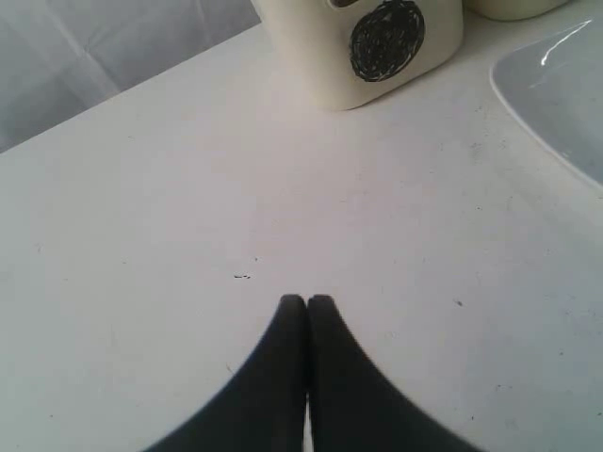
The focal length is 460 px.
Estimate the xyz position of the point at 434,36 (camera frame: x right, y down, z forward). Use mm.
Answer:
(113, -143, 395)

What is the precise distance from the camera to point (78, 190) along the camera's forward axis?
0.53 meters

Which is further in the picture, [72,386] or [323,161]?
[323,161]

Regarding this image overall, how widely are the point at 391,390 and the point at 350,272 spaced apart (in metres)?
0.23

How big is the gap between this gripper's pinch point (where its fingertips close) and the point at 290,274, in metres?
0.20

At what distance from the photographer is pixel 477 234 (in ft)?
0.94

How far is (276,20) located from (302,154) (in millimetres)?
113

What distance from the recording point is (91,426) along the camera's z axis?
291mm

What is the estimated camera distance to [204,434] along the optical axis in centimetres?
6.2

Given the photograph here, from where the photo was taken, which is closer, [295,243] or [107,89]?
[295,243]

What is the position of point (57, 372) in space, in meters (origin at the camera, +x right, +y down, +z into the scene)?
(-0.175, 0.120, 0.337)

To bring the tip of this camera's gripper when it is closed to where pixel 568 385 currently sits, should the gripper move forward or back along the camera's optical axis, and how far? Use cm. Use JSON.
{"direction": "forward", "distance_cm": 9.0}

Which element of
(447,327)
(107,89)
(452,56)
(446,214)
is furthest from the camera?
(107,89)

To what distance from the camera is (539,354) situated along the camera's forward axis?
22.4 centimetres

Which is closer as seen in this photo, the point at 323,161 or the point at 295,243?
the point at 295,243

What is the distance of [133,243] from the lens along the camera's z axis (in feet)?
1.36

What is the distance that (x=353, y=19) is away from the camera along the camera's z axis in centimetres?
36.4

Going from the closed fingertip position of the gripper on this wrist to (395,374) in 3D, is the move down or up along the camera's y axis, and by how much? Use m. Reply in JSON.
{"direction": "down", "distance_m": 0.056}

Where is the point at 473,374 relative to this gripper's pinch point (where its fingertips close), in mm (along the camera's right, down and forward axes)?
(83, 51, 109)

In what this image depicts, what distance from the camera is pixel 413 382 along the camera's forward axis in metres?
0.24

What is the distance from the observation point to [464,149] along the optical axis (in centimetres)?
34.3

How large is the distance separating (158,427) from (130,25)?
0.59 m

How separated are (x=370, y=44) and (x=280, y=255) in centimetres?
18.9

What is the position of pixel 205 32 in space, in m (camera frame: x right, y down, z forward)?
(-0.145, -0.264, 0.714)

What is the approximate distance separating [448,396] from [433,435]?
0.18 m

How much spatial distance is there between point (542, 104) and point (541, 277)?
0.503 feet

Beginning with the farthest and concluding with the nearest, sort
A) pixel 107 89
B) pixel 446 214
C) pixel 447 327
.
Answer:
pixel 107 89
pixel 446 214
pixel 447 327
